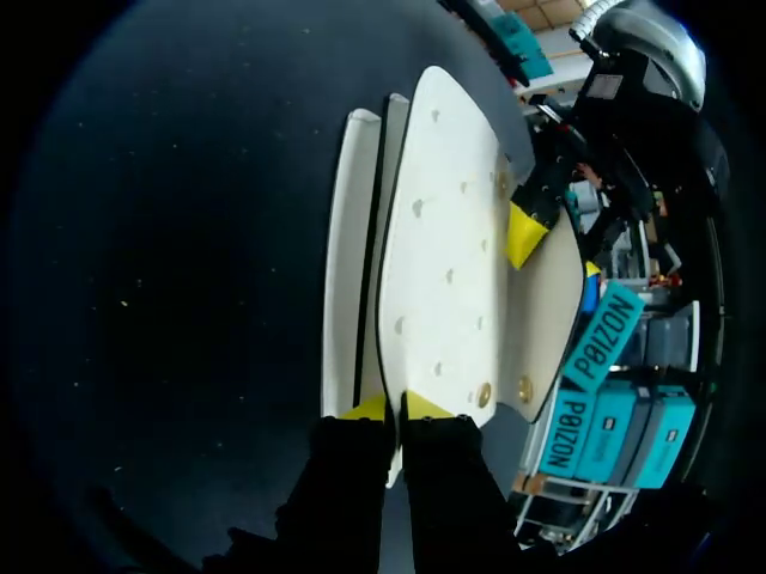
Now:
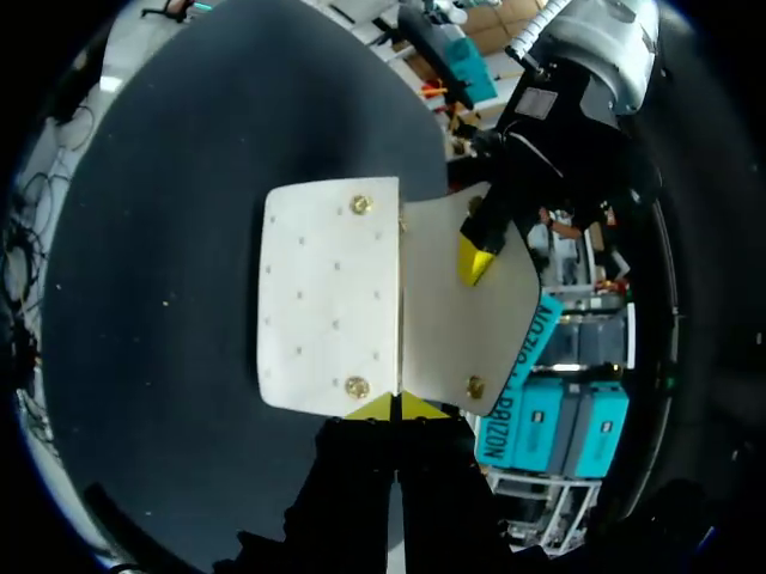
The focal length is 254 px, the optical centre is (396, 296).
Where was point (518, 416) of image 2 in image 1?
[589, 423]
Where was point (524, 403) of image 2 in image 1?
[597, 408]
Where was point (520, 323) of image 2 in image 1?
moved
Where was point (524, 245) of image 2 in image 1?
moved
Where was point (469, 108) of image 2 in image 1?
[525, 85]
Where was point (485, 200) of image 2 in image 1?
moved
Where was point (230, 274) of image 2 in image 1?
[275, 233]
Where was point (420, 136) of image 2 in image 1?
[504, 98]
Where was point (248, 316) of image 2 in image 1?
[316, 326]
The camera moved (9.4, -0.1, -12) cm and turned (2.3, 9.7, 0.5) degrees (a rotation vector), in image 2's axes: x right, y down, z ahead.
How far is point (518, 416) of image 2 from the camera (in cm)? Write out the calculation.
In image 1: (589, 423)
Lens distortion: too large to triangulate
Depth by eye ≈ 80.5 cm
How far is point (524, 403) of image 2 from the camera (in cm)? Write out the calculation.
In image 1: (597, 408)
Lens distortion: too large to triangulate
Depth by eye ≈ 80.1 cm
